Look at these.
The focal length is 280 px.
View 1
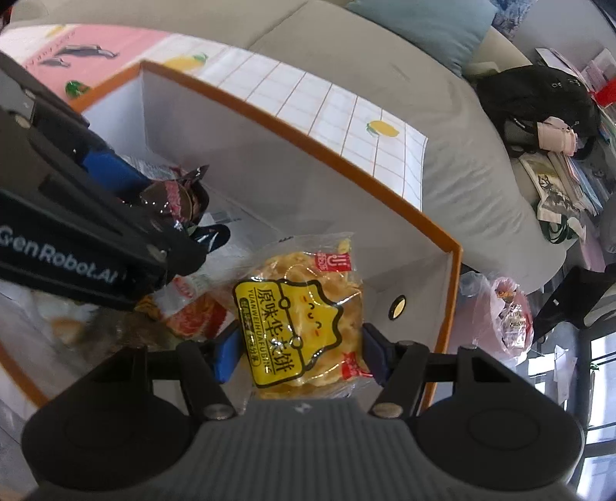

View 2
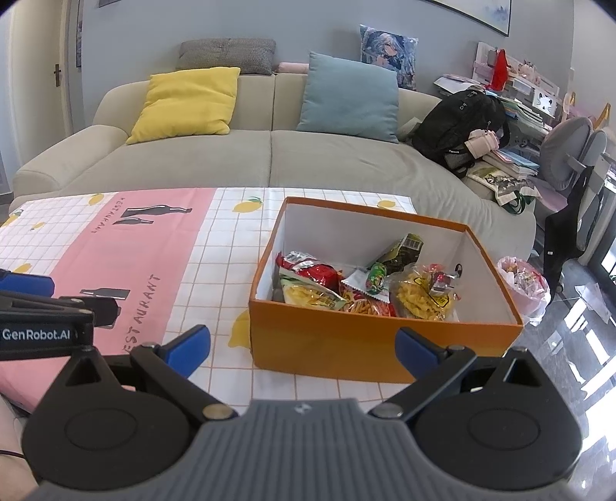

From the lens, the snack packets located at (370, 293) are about 13 inches away.
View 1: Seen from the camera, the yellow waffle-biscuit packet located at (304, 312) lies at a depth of 5 inches.
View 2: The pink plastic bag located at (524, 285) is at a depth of 29 inches.
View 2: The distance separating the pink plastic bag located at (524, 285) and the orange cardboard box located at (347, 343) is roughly 32 inches.
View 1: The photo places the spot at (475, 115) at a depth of 23 inches.
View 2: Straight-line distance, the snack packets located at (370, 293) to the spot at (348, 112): 41 inches.
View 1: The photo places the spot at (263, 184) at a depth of 9 inches.
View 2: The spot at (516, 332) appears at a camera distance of 10 inches.
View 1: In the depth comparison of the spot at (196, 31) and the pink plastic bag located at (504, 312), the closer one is the spot at (196, 31).
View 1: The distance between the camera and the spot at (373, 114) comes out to 17 inches.
